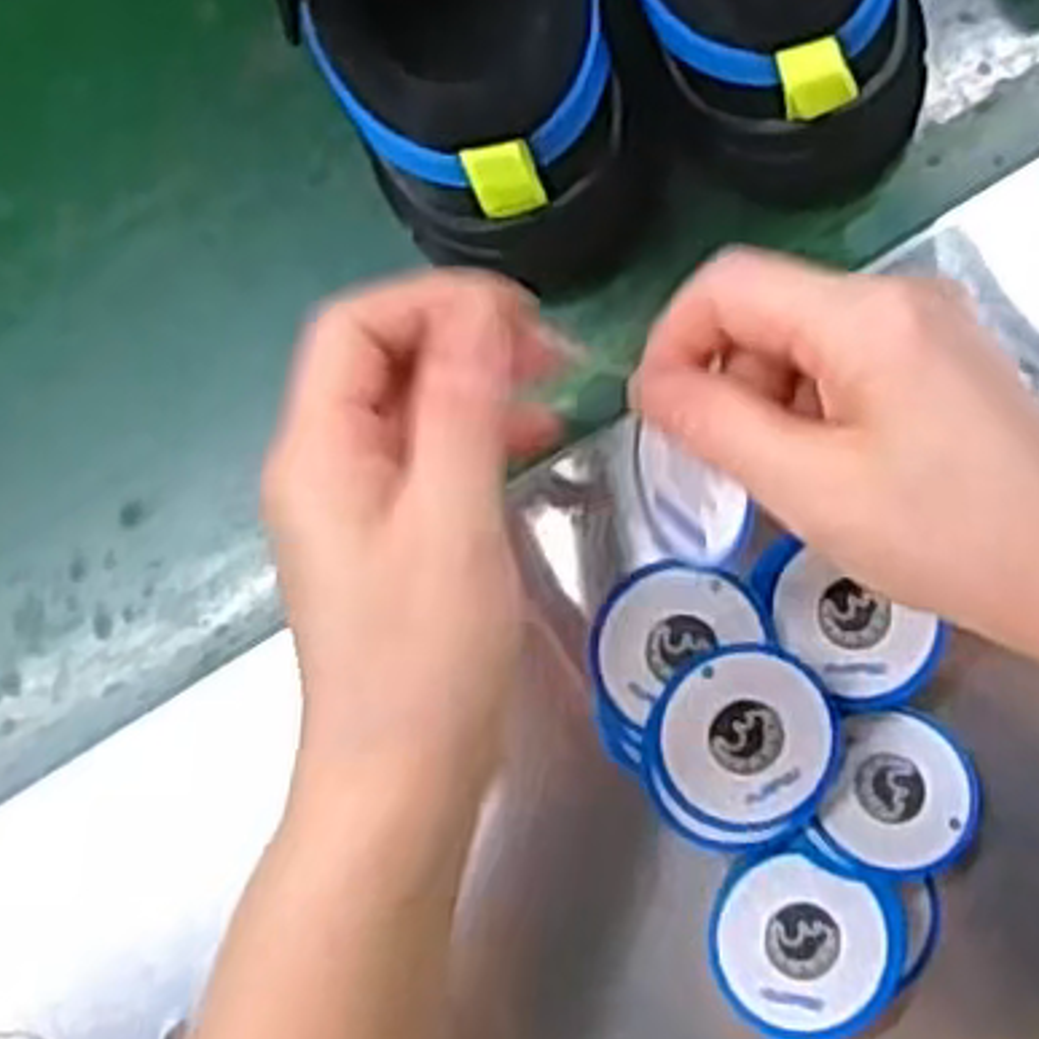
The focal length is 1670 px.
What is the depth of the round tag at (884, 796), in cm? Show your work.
Opposite edges: (815, 814), (981, 814)
Real span: about 4.6 cm
Span in the image = 981 - 815 = 166 px
Depth = focal length * real span / span in the image = 1670 * 4.6 / 166 = 46.3 cm
